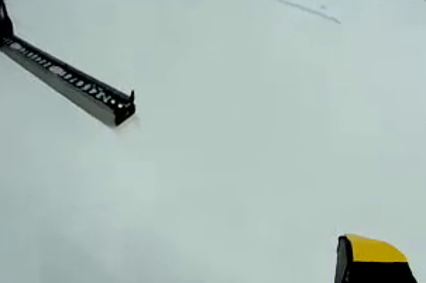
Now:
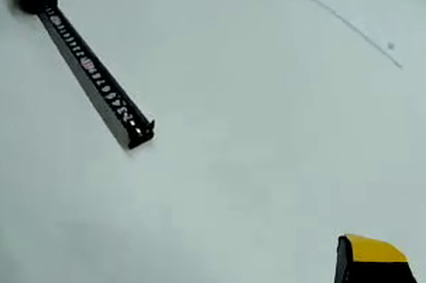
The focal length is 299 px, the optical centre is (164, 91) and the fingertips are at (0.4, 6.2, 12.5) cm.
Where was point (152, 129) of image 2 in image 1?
[133, 101]
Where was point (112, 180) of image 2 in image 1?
[100, 160]
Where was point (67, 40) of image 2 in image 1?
[31, 58]
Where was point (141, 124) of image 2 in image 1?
[122, 100]
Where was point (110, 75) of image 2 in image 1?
[81, 72]
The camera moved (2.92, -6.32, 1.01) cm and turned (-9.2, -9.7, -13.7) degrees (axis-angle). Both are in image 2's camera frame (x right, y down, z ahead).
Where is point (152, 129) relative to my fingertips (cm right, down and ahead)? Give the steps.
Match in image 1: (133, 101)
Lens distortion: small
Corrected for the turn = (133, 101) rotated by (9.2, 9.7, 13.7) degrees = (188, 52)
Parallax in y = 52 - 129 = -77 px
Pixels from centre = 52 - 91 = -39 px
Depth = (focal length * move down - pixels from centre * move ahead) / parallax = (299 * (-6.32) - (-39) * 1.01) / (-77) = (-1889.68 - (-39.39)) / (-77) = -1850.29 / (-77) = 24.0 cm
Right of the camera = (x - centre x) * depth / focal length = (152 - 164) * 24.0 / 299 = -1.0 cm
Down from the camera = (y - centre y) * depth / focal length = (129 - 91) * 24.0 / 299 = 3.1 cm
Offset = (right, down, depth) - fingertips = (-1.0, 3.1, 24.0) - (0.4, 6.2, 12.5) = (-1.4, -3.1, 11.5) cm
Would closing now pinch that exact spot? no
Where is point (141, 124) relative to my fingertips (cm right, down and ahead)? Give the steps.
Match in image 1: (122, 100)
Lens distortion: small
Corrected for the turn = (122, 100) rotated by (9.2, 9.7, 13.7) degrees = (177, 48)
Parallax in y = 48 - 124 = -76 px
Pixels from centre = 48 - 91 = -43 px
Depth = (focal length * move down - pixels from centre * move ahead) / parallax = (299 * (-6.32) - (-43) * 1.01) / (-76) = (-1889.68 - (-43.43)) / (-76) = -1846.25 / (-76) = 24.3 cm
Right of the camera = (x - centre x) * depth / focal length = (141 - 164) * 24.3 / 299 = -1.9 cm
Down from the camera = (y - centre y) * depth / focal length = (124 - 91) * 24.3 / 299 = 2.7 cm
Offset = (right, down, depth) - fingertips = (-1.9, 2.7, 24.3) - (0.4, 6.2, 12.5) = (-2.3, -3.5, 11.8) cm
Would closing now pinch that exact spot? no
